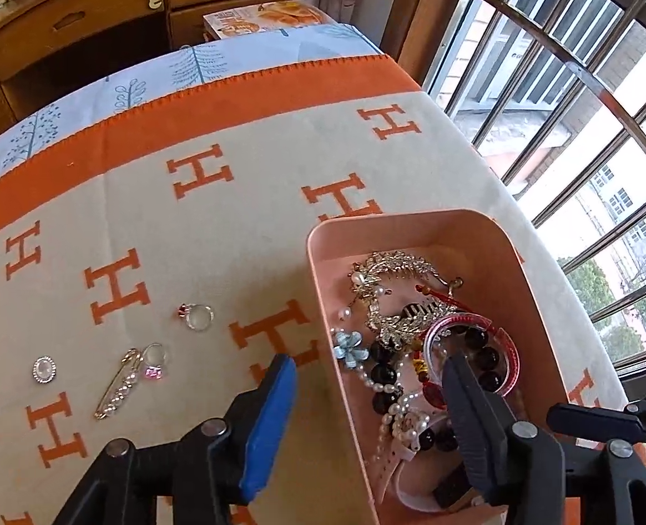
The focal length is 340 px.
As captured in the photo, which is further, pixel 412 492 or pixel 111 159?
pixel 111 159

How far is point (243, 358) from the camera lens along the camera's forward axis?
0.631 feet

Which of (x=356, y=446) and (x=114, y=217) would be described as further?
(x=114, y=217)

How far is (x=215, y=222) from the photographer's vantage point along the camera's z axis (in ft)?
0.754

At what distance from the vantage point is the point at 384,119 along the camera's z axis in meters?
0.296

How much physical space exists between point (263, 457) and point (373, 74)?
1.206 feet

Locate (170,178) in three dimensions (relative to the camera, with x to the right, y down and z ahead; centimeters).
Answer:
(-12.1, -6.6, 24.3)

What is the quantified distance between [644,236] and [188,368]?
0.814m

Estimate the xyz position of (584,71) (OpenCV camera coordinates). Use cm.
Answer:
(41.5, -32.7, 37.3)

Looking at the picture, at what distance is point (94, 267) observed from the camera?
0.206 m

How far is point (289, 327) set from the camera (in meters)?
0.204

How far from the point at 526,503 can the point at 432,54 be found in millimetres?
900

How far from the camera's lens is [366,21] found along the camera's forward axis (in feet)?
2.438

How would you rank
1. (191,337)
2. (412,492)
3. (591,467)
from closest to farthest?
(591,467) < (412,492) < (191,337)

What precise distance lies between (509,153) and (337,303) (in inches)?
57.05

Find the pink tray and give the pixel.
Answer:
(323,301)

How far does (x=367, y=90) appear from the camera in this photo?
314 millimetres

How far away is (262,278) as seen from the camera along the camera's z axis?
21.6 centimetres
